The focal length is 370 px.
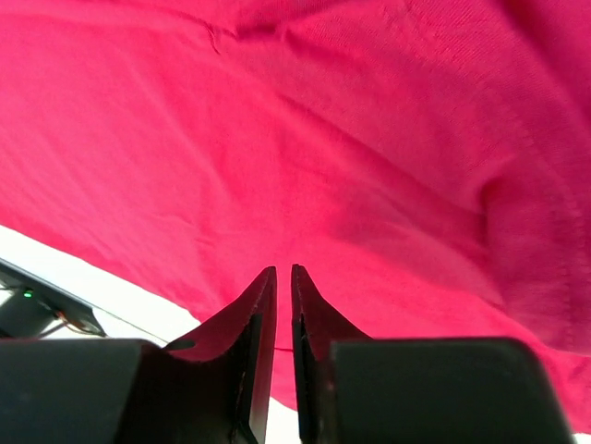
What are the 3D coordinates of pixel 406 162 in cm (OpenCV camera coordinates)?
(3.9, -2.2, 13.0)

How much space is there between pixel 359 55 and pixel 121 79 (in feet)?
0.374

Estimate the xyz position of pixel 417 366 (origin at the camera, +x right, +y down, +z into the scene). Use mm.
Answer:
(10, 12, 31)

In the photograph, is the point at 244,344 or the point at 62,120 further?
the point at 62,120

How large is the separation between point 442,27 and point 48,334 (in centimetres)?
60.8

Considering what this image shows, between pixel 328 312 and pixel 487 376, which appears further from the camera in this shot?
pixel 328 312

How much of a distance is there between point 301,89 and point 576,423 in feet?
0.760

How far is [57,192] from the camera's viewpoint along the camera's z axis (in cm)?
27.0

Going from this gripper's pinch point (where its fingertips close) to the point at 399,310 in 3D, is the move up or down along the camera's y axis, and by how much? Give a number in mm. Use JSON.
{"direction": "down", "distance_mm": 28}

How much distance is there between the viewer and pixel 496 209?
12.5cm

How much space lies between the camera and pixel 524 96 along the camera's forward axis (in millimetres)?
100

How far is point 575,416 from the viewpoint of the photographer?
19.7cm

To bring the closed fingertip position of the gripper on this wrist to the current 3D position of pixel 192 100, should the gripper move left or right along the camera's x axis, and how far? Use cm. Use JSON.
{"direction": "left", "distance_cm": 4.0}

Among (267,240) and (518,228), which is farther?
(267,240)

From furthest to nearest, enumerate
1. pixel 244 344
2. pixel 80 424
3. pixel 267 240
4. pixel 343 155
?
pixel 267 240
pixel 343 155
pixel 244 344
pixel 80 424

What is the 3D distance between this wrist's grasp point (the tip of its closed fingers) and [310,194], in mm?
39

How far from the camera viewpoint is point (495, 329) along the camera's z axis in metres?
0.181

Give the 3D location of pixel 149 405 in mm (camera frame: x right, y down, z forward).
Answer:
(-13, 16, 31)

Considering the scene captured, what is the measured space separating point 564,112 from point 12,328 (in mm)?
586

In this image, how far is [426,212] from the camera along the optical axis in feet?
0.476

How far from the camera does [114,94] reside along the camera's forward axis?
0.566ft

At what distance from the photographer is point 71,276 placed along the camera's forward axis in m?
0.411

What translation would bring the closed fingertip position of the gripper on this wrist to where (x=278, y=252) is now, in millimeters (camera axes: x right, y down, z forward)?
(-5, -4, 58)

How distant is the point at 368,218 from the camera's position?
16.3cm

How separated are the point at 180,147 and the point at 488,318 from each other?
6.84 inches

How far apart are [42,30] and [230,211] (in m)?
0.116

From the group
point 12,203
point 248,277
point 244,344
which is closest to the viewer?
point 244,344
